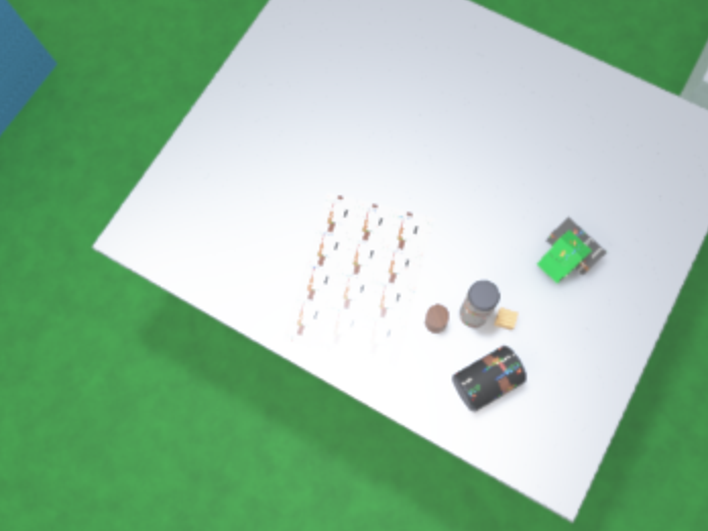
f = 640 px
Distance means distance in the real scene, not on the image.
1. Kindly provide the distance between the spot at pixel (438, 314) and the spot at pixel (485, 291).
0.11 meters.
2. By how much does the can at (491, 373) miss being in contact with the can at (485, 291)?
0.05 meters.
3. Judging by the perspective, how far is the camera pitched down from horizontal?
72°.
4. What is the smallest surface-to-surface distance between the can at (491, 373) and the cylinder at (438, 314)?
0.08 meters.
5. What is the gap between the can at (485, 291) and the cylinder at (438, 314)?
0.02 meters.
